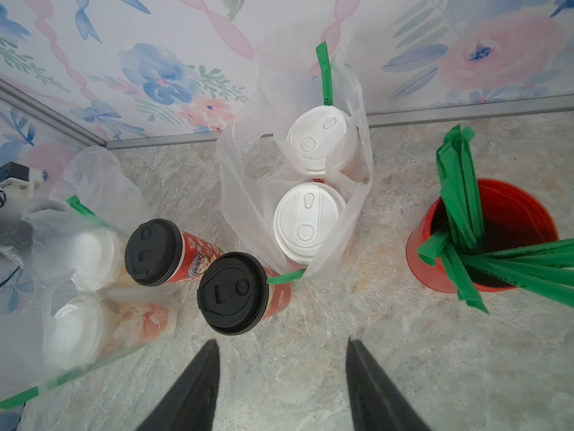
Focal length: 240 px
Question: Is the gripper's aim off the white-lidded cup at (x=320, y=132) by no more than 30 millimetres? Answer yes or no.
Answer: No.

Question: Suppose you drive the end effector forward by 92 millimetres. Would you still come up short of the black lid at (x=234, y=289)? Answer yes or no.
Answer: Yes.

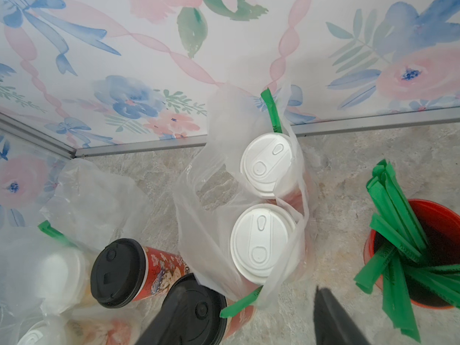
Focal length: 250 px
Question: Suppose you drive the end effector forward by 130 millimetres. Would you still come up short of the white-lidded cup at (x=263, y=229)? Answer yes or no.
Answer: Yes.

